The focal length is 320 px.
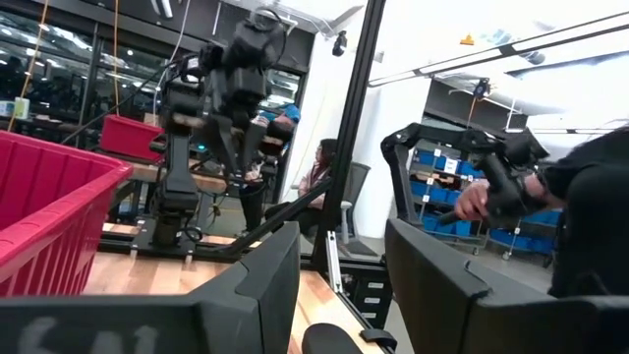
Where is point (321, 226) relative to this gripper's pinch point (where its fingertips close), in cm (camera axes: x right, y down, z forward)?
(0.2, 9.9, 69.9)

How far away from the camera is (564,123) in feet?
16.260

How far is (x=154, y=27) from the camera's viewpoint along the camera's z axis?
493.0 cm

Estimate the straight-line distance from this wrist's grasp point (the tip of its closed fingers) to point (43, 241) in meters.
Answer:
0.204

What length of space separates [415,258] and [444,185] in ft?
20.185

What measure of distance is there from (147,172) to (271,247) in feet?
7.097

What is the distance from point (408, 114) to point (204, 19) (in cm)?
363.7

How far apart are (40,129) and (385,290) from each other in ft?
15.522

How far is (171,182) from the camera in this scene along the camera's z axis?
65.6cm

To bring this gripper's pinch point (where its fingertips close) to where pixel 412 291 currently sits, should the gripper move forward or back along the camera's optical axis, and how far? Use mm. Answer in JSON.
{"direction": "back", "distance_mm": 27}

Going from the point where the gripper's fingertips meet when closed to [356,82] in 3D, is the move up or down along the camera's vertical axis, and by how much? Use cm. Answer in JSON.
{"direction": "up", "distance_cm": 25.8}

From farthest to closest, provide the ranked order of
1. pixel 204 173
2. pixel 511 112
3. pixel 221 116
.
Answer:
pixel 511 112
pixel 204 173
pixel 221 116

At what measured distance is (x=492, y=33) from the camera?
10.709 ft

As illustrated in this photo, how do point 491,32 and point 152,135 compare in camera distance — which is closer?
point 152,135

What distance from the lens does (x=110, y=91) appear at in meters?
4.757

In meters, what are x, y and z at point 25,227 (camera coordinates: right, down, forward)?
(-0.179, 0.029, 0.192)

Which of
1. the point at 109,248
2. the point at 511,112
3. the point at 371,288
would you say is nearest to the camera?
the point at 109,248

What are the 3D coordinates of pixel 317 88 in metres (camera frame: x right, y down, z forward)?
(0.018, -1.603, 5.530)

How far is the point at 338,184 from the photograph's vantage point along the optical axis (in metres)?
0.788

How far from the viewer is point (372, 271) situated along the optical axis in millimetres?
877

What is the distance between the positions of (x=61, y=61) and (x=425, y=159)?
5.896 meters

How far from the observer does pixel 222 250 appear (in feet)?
2.453

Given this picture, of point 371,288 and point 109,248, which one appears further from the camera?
point 371,288

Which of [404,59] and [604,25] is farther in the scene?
[404,59]

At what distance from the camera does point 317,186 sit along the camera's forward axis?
30.85 inches

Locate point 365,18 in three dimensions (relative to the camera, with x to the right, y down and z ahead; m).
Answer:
(0.117, -0.392, 0.765)

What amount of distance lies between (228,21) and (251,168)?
563.7 centimetres
